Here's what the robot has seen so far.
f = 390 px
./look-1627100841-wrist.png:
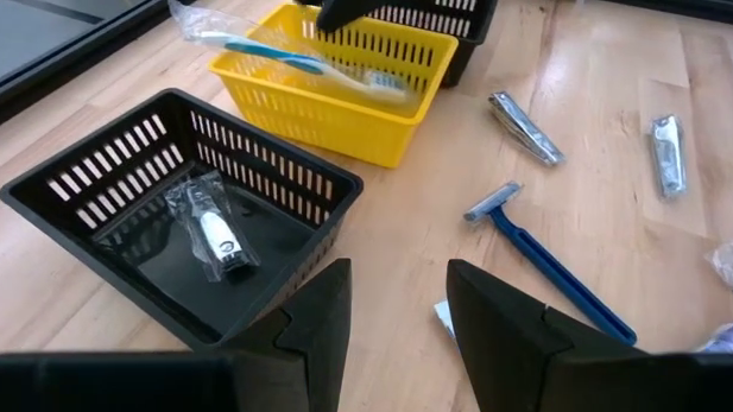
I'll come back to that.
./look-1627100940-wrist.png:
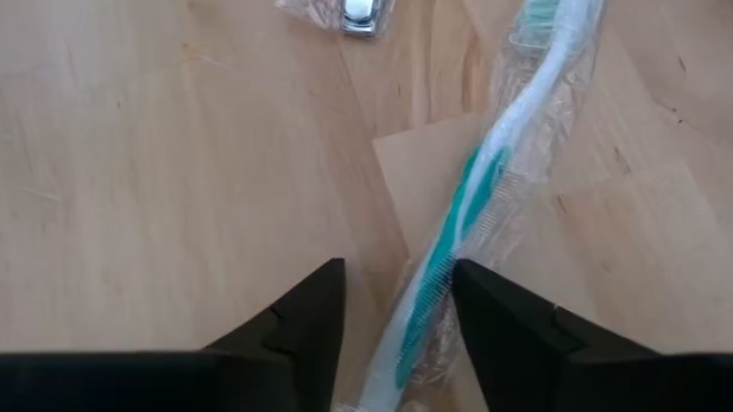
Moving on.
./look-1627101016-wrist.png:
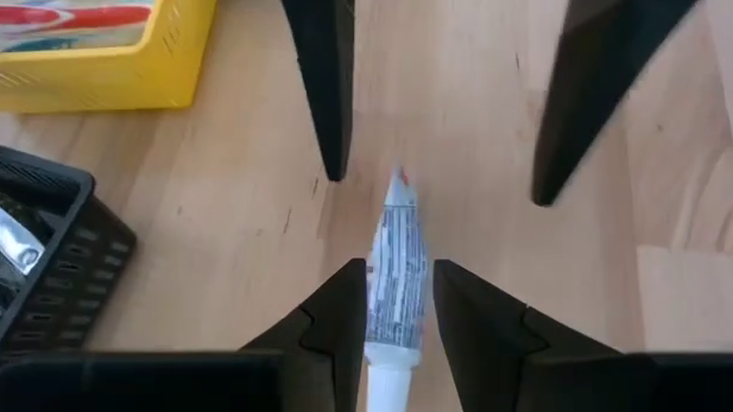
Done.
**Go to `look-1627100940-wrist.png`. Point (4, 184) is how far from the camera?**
Along the camera's viewing axis, point (4, 184) is 4.4 inches out.

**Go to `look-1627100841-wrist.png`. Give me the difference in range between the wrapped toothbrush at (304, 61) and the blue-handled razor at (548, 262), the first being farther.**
Seen from the camera, the wrapped toothbrush at (304, 61) lies further off than the blue-handled razor at (548, 262) by about 2.1 inches.

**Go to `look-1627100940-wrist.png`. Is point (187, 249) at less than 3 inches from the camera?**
No

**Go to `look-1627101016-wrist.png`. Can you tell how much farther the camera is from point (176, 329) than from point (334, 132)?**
From the viewpoint, point (176, 329) is farther than point (334, 132) by approximately 2.6 inches.

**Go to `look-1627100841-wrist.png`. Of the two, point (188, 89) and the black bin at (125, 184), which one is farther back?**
Between point (188, 89) and the black bin at (125, 184), the one lying at greater depth is point (188, 89).

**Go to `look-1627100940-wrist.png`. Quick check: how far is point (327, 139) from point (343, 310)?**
A string stretched from point (327, 139) to point (343, 310) would measure 1.9 inches.

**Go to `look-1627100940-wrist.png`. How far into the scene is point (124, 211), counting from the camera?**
The camera depth at point (124, 211) is 4.3 inches.

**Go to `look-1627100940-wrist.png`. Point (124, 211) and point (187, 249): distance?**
The distance of point (124, 211) from point (187, 249) is about 0.9 inches.

